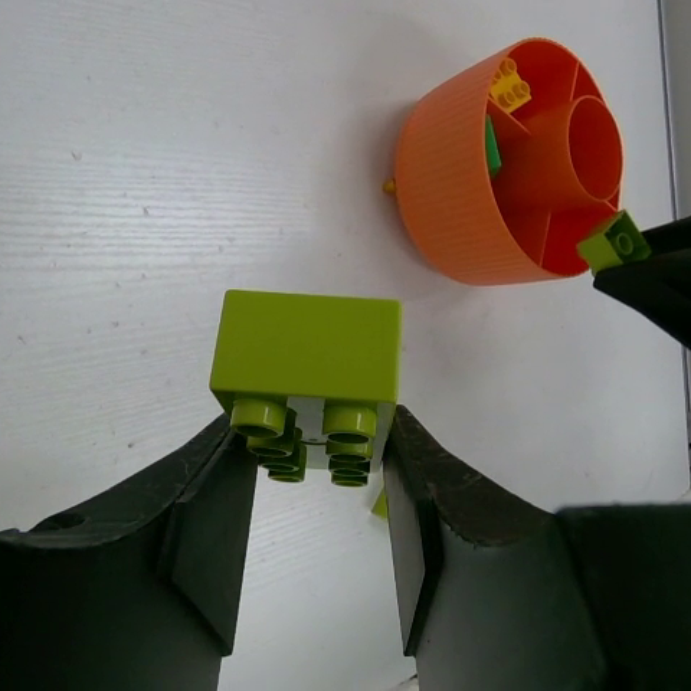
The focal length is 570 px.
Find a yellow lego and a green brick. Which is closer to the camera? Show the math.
Yellow lego: at (510, 89), depth: about 34.5 cm
Green brick: at (304, 370), depth: about 9.2 cm
Comparison: 9.2 < 34.5
Closer: green brick
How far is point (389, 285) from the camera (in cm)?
39.3
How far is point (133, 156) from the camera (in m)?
0.291
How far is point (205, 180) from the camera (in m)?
0.314
